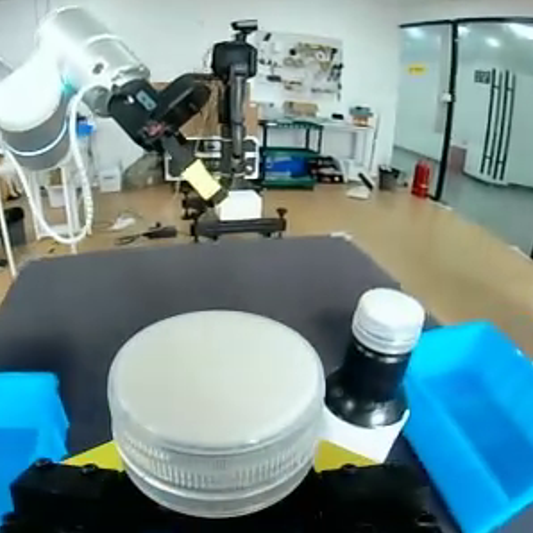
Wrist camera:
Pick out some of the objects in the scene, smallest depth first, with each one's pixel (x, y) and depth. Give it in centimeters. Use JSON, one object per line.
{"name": "tool pegboard", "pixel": [301, 65], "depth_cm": 387.9}
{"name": "red fire extinguisher", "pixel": [421, 183], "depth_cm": 401.6}

